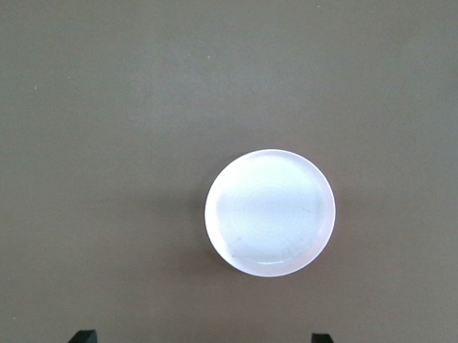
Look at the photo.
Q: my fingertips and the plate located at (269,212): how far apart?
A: 37.8 centimeters
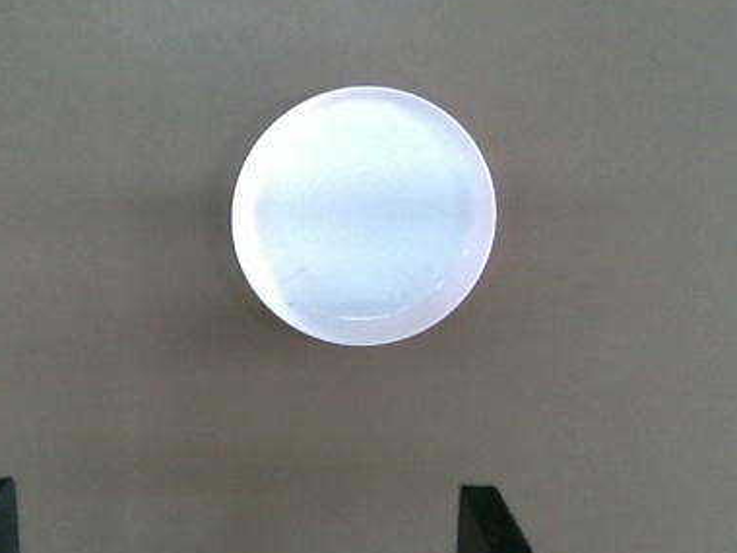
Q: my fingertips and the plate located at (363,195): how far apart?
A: 39.0 centimeters
